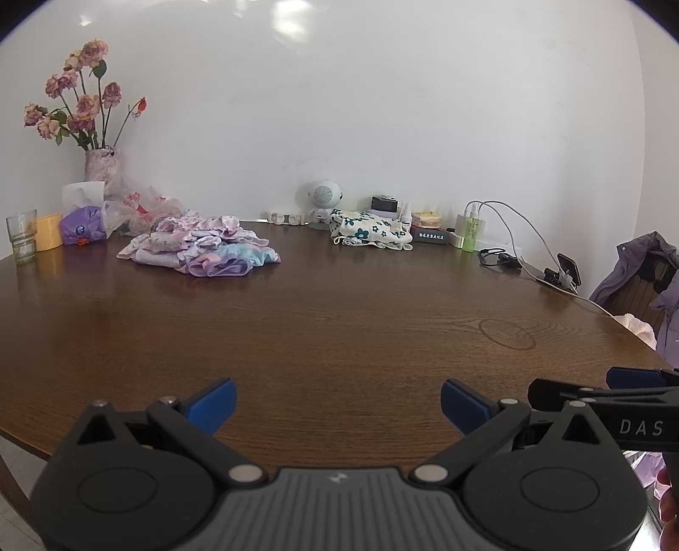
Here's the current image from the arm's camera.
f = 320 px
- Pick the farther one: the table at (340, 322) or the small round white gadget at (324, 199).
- the small round white gadget
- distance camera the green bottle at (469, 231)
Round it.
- about 75 cm
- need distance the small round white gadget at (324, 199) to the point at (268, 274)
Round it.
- about 40 cm
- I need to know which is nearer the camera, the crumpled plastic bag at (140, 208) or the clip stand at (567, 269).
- the clip stand
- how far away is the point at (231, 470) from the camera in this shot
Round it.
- about 6 cm
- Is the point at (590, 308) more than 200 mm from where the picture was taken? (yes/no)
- yes
